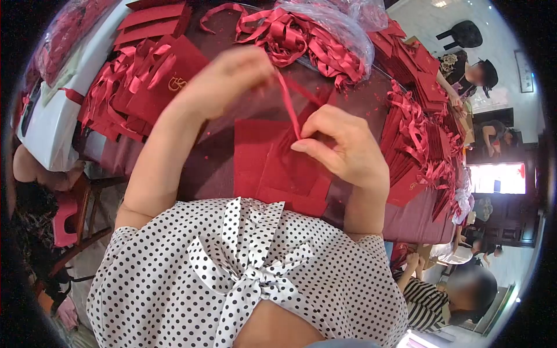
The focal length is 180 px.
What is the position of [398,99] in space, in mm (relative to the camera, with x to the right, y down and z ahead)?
(337, -207, 383)

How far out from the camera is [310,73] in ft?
1.190

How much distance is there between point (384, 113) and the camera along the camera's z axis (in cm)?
44.5

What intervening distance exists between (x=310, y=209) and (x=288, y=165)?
0.095 m

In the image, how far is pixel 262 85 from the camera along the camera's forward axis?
0.644 feet

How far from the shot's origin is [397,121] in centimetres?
37.8

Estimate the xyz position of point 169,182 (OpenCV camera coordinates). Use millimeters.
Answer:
(-149, 12, 212)

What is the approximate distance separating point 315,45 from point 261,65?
242mm

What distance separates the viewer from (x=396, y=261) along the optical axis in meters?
0.760

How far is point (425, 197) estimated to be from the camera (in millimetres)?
535

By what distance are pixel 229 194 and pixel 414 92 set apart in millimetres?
759

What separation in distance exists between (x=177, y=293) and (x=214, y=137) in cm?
24.5

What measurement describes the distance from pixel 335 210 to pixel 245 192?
0.205 meters

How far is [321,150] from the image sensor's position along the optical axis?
195mm

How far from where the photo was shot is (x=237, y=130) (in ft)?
0.972

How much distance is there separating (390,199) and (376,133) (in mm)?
191

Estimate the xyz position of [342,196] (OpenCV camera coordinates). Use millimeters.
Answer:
(142, 52, 374)

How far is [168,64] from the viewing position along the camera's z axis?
17.3 centimetres
